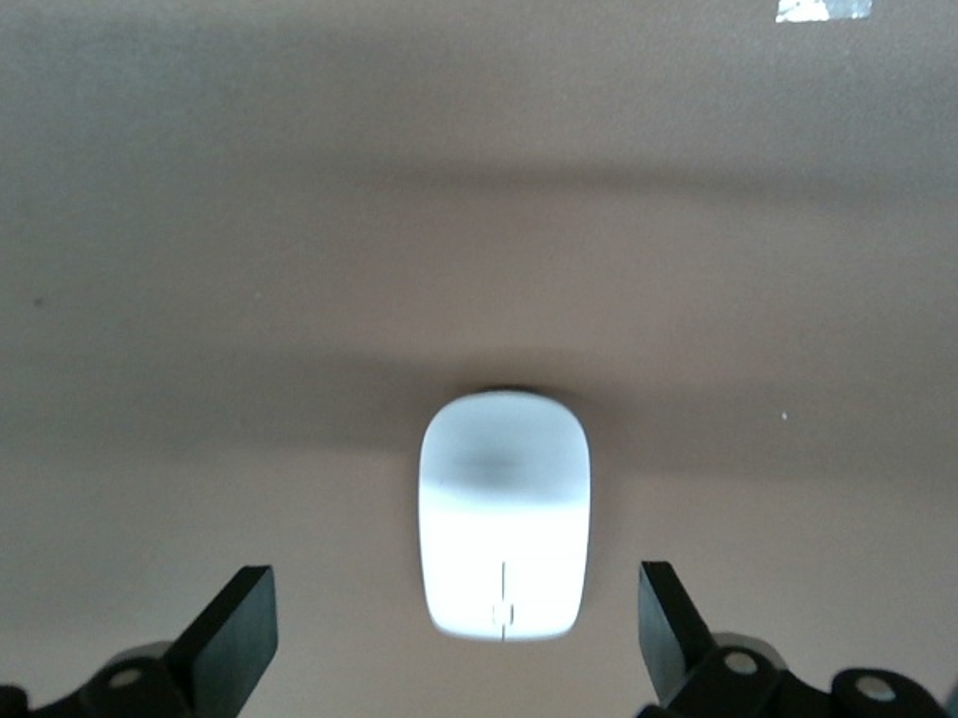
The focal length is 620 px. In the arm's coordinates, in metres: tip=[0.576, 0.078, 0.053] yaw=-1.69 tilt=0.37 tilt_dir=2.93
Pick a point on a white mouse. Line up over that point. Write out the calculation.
White mouse: pixel (506, 454)
Where the gripper would land: (472, 467)
Offset right in the image ~ 0.011 m
Offset up in the image ~ 0.003 m
Image right, in the arm's axes = (cos(yaw), sin(yaw)) = (cos(-1.69), sin(-1.69)) = (-0.119, -0.993)
Image up, in the arm's axes = (-sin(yaw), cos(yaw)) = (0.993, -0.119)
Move = offset right * image right + offset up * image up = 0.011 * (-0.119, -0.993) + 0.003 * (0.993, -0.119) = (0.002, -0.011) m
Goal = tip + move = (0.576, 0.078) + (0.002, -0.011) = (0.578, 0.067) m
Length of the move = sqrt(0.002**2 + (-0.011)**2) = 0.011 m
Lined up before moving (within 0.02 m)? 0.011 < 0.02, so yes
